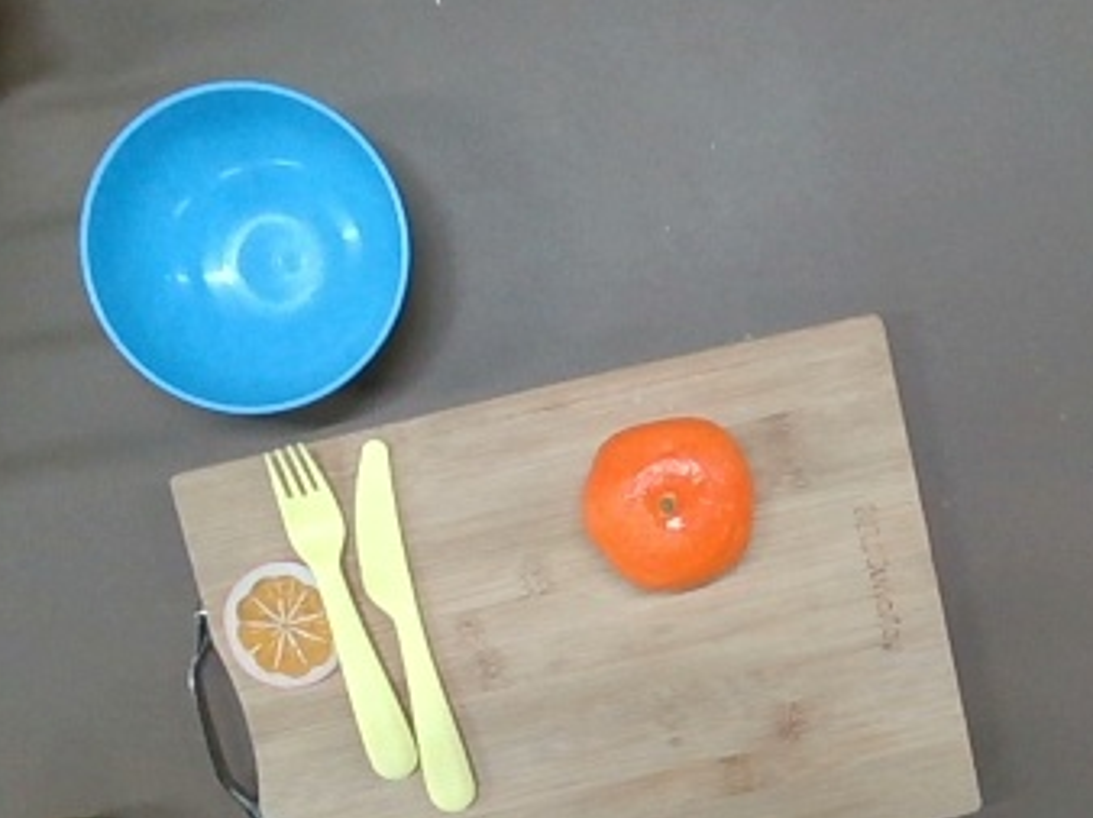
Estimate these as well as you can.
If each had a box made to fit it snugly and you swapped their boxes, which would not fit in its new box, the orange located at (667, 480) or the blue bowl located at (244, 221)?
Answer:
the blue bowl
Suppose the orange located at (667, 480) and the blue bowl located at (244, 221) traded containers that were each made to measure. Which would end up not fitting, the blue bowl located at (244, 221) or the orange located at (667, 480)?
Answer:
the blue bowl
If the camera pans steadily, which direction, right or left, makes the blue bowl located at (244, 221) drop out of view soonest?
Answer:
right
